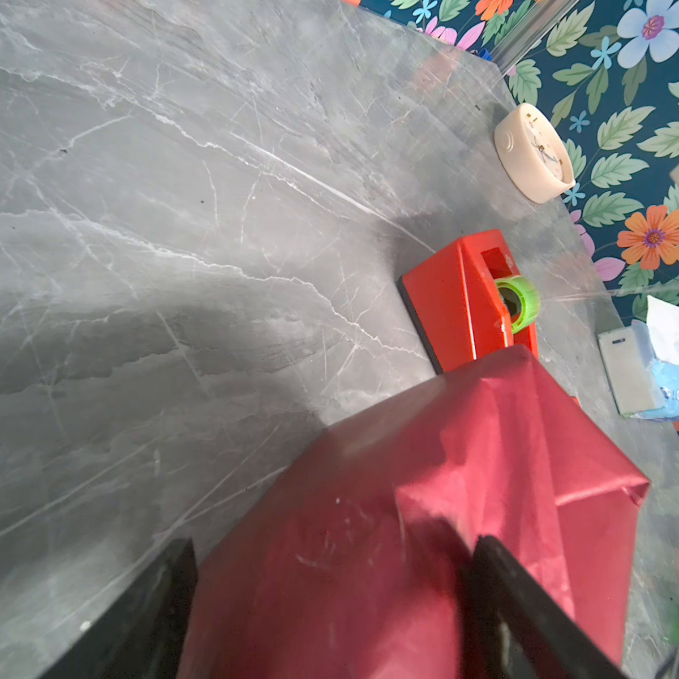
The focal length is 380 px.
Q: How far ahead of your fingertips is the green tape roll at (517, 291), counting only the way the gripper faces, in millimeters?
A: 192 mm
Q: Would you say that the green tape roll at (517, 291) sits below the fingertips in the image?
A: no
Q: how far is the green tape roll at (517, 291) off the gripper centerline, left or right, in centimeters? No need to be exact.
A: right by 13 cm
